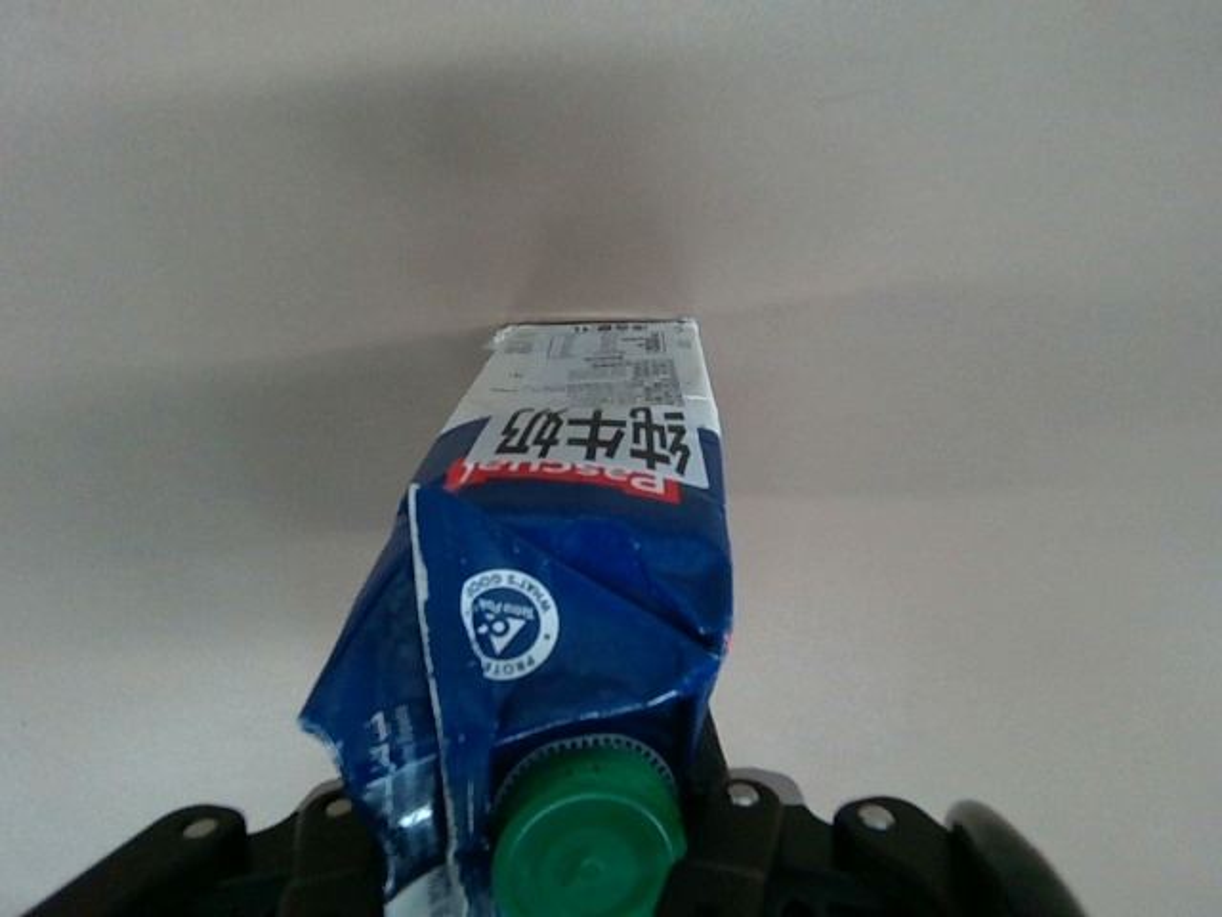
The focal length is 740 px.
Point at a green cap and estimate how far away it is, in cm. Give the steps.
Position in the image: (587, 830)
Edge pixels: (493, 831), (682, 831)
Size in the image = 682 − 493 = 189 px
Real size ≈ 2.6 cm
Distance = focal length × real size ÷ size in the image = 740 × 2.6 ÷ 189 = 10.2 cm
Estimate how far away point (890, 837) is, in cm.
10.2
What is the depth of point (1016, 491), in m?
0.32
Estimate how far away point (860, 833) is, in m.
0.10
